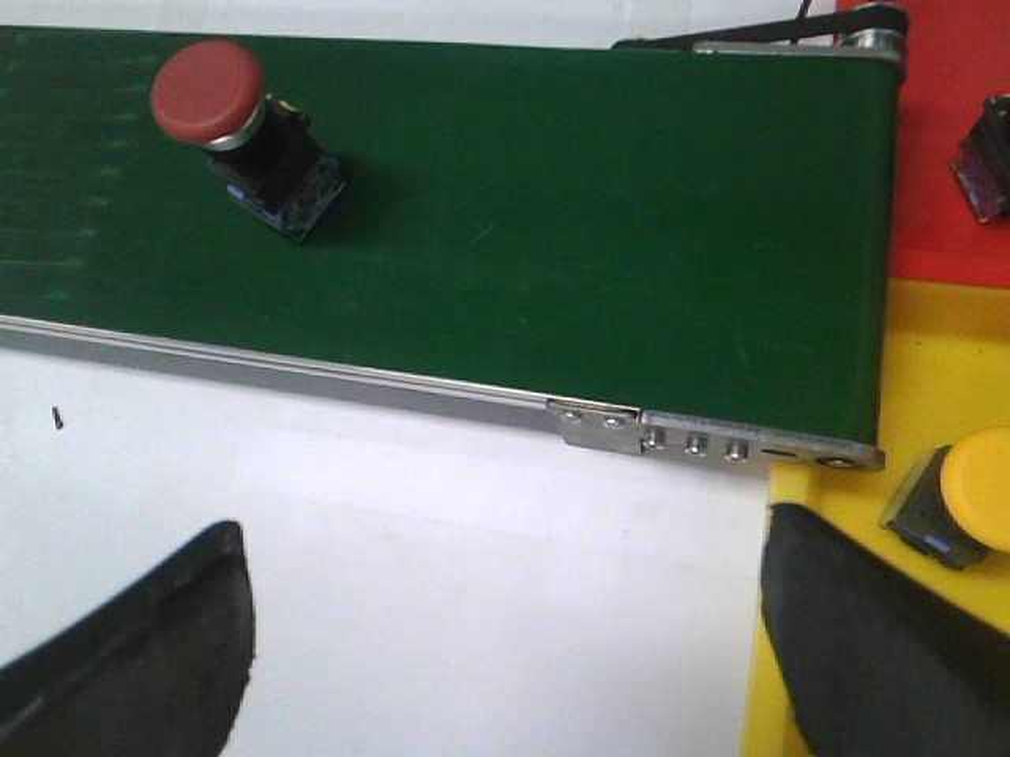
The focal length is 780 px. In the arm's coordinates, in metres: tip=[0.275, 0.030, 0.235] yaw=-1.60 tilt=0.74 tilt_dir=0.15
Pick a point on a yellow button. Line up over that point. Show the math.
Yellow button: pixel (976, 466)
Where the gripper would land: (608, 630)
Offset right in the picture ≈ 0.120 m
Offset up in the picture ≈ 0.043 m
Picture right, in the arm's axes = (cos(yaw), sin(yaw)) = (cos(-1.60), sin(-1.60)) = (-0.029, -1.000)
Picture up, in the arm's axes = (-sin(yaw), cos(yaw)) = (1.000, -0.029)
Move = offset right × picture right + offset up × picture up = 0.120 × (-0.029, -1.000) + 0.043 × (1.000, -0.029) = (0.040, -0.121) m
New position = tip + move = (0.275, 0.030) + (0.040, -0.121) = (0.315, -0.091) m
Distance to move = √(0.040² + (-0.121)²) = 0.127 m
Already lined up (within 0.02 m)? 0.127 ≥ 0.02, so no
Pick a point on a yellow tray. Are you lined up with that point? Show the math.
Yellow tray: pixel (944, 390)
Where the gripper would land: (608, 630)
Offset right in the picture ≈ 0.143 m
Offset up in the picture ≈ 0.090 m
Picture right, in the arm's axes = (cos(yaw), sin(yaw)) = (cos(-1.60), sin(-1.60)) = (-0.029, -1.000)
Picture up, in the arm's axes = (-sin(yaw), cos(yaw)) = (1.000, -0.029)
Move = offset right × picture right + offset up × picture up = 0.143 × (-0.029, -1.000) + 0.090 × (1.000, -0.029) = (0.086, -0.146) m
New position = tip + move = (0.275, 0.030) + (0.086, -0.146) = (0.361, -0.116) m
Distance to move = √(0.086² + (-0.146)²) = 0.169 m
Lined up (within 0.02 m)? 0.169 ≥ 0.02, so no
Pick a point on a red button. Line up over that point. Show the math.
Red button: pixel (209, 87)
Where the gripper would land: (608, 630)
Offset right in the picture ≈ -0.110 m
Offset up in the picture ≈ 0.165 m
Picture right, in the arm's axes = (cos(yaw), sin(yaw)) = (cos(-1.60), sin(-1.60)) = (-0.029, -1.000)
Picture up, in the arm's axes = (-sin(yaw), cos(yaw)) = (1.000, -0.029)
Move = offset right × picture right + offset up × picture up = -0.110 × (-0.029, -1.000) + 0.165 × (1.000, -0.029) = (0.168, 0.105) m
New position = tip + move = (0.275, 0.030) + (0.168, 0.105) = (0.443, 0.135) m
Distance to move = √(0.168² + 0.105²) = 0.198 m
Already lined up (within 0.02 m)? 0.198 ≥ 0.02, so no
